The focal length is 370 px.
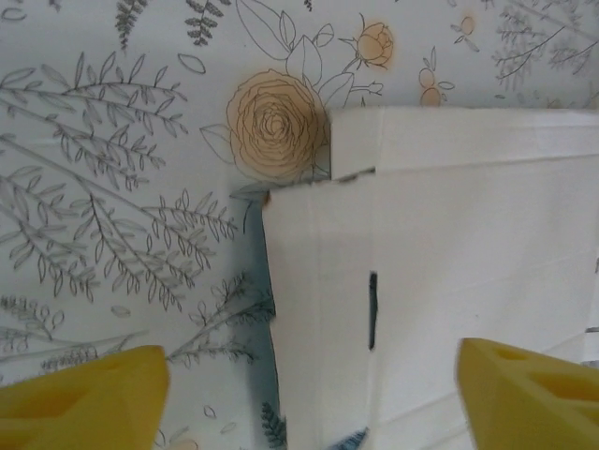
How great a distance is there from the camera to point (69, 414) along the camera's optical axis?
0.202 ft

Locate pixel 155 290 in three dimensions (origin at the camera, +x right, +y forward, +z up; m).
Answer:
(-0.050, 0.124, -0.022)

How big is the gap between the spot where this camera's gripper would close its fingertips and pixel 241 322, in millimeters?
54

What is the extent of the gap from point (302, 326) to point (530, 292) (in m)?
0.162

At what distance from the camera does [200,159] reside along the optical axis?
124 mm

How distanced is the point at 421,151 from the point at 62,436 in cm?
15.2

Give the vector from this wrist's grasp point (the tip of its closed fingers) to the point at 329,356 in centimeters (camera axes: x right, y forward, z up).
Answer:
(1.0, 6.7, -2.3)

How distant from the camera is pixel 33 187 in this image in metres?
0.103

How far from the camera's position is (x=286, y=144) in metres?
0.139

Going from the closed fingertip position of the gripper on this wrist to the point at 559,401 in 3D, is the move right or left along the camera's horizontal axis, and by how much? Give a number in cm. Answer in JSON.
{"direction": "right", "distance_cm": 4.2}

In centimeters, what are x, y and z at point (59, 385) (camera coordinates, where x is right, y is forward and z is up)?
(-4.9, 7.3, -3.2)

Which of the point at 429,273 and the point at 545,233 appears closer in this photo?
the point at 429,273

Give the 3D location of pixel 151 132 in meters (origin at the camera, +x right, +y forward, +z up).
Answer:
(-0.048, 0.116, 0.030)

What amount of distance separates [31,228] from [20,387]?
0.167ft

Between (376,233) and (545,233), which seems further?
(545,233)

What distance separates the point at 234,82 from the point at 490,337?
0.210 metres

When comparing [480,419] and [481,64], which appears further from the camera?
[481,64]

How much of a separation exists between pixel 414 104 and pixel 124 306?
14.4 centimetres

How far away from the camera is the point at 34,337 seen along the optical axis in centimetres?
10.9

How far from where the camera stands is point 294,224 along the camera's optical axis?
13.9 centimetres

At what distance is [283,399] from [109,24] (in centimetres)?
15.1

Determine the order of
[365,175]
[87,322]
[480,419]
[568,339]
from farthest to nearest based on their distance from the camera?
[568,339]
[365,175]
[87,322]
[480,419]

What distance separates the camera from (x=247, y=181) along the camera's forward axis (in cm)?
13.4

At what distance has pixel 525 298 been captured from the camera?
0.747 ft

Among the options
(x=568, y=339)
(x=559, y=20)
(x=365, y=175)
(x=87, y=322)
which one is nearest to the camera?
(x=87, y=322)

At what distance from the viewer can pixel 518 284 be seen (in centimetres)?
21.9

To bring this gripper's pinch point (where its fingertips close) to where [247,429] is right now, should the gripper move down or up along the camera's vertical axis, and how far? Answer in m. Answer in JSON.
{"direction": "down", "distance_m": 0.051}
